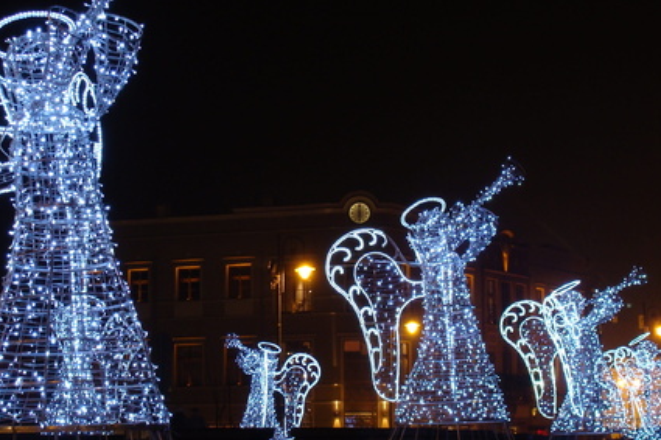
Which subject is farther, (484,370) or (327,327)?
(327,327)

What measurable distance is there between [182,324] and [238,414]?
5.93 meters

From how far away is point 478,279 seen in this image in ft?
237

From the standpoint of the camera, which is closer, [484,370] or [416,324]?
[484,370]

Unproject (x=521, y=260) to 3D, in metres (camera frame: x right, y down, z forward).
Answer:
(10.15, 2.15, 77.65)

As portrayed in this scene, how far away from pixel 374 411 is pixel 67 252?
51129 mm

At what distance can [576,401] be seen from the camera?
3019 centimetres

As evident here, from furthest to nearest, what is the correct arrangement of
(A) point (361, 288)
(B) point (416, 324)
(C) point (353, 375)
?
(C) point (353, 375)
(B) point (416, 324)
(A) point (361, 288)

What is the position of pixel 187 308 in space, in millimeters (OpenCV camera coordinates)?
(-6692, 4147, 68411)

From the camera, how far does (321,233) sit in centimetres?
6612

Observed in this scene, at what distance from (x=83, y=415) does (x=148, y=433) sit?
85 centimetres

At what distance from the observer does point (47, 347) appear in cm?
1365

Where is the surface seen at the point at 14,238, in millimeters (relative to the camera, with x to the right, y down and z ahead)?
(-3037, 180, 14070)

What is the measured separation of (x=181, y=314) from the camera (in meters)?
68.5

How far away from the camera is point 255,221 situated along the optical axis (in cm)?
6705

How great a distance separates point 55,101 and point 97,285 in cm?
182

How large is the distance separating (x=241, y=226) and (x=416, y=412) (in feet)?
143

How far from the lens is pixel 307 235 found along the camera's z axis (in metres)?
66.2

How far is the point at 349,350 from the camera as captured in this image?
216ft

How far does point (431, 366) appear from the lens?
24.5 m

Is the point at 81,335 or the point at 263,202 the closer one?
the point at 81,335

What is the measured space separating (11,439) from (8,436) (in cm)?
54

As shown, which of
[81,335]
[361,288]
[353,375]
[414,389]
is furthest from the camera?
[353,375]
